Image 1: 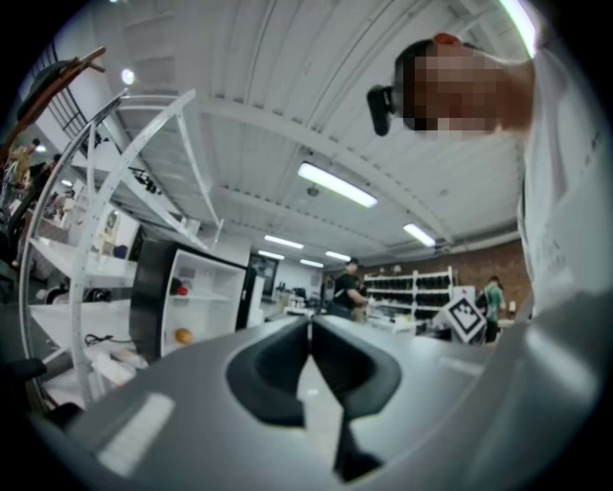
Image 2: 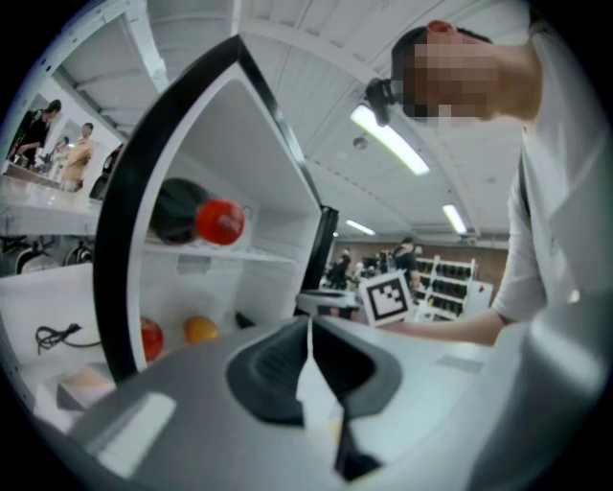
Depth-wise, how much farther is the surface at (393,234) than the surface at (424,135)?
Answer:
12ft.
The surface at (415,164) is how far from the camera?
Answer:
5ft.
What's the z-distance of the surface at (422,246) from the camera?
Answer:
12ft.
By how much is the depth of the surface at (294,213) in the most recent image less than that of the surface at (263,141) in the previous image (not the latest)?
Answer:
4ft.
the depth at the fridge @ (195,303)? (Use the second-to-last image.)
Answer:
2ft.
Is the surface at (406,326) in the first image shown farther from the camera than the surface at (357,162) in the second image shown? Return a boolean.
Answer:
False
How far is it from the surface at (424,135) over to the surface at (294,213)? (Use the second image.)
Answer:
6ft.
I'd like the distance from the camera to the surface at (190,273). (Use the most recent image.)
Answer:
1ft.
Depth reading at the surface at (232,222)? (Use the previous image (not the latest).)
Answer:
14ft.
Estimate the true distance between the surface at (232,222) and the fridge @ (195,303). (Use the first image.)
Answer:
14ft.
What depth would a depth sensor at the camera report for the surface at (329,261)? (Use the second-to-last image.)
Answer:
18ft.
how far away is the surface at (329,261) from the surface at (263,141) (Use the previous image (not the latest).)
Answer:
15ft.
